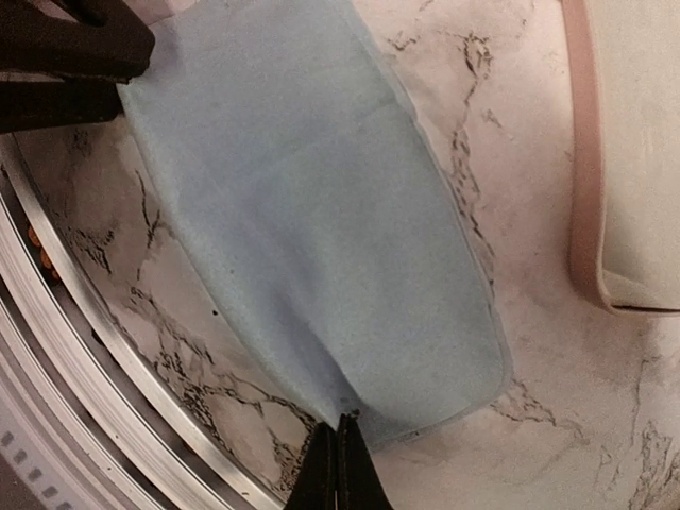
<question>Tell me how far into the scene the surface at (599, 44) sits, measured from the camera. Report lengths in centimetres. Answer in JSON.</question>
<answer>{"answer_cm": 7.9}</answer>
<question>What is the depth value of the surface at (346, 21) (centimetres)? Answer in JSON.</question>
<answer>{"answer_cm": 8.4}</answer>
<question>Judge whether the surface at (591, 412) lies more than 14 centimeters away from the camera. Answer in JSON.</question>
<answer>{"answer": false}</answer>
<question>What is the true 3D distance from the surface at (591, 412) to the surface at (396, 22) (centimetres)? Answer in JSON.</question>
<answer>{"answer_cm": 13.6}</answer>
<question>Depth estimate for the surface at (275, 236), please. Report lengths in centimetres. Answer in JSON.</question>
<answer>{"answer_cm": 9.0}</answer>
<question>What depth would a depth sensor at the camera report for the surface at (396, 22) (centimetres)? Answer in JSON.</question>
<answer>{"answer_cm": 8.4}</answer>
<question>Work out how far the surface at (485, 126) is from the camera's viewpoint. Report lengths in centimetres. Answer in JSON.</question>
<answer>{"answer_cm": 8.6}</answer>
